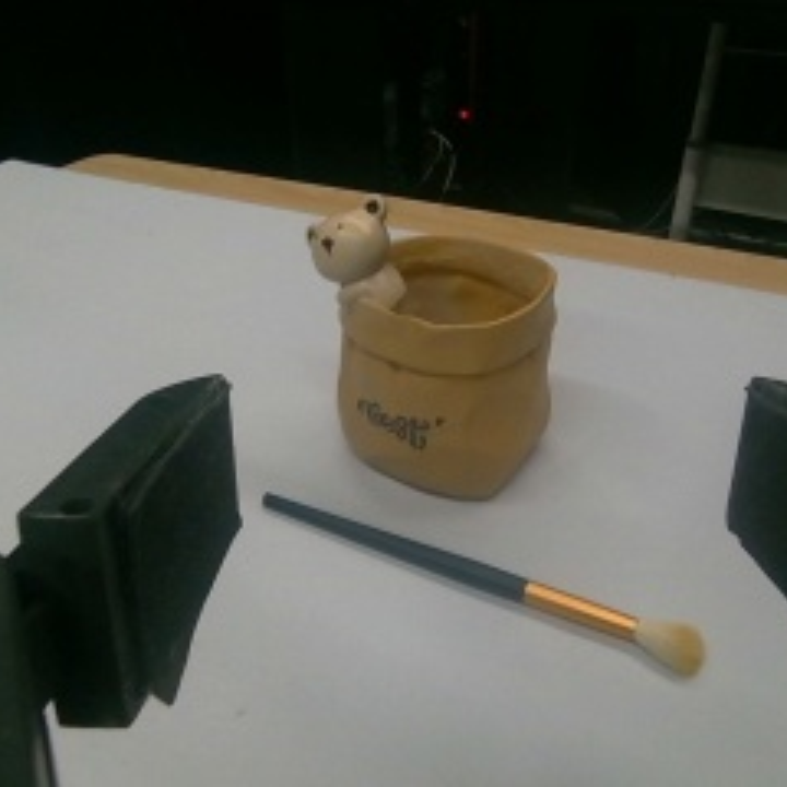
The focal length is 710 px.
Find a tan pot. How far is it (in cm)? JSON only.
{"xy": [441, 395], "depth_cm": 24.0}
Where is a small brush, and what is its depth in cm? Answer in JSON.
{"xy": [483, 578], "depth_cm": 23.2}
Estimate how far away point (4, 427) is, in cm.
32.1
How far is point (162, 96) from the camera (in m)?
1.260
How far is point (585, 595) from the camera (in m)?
0.229
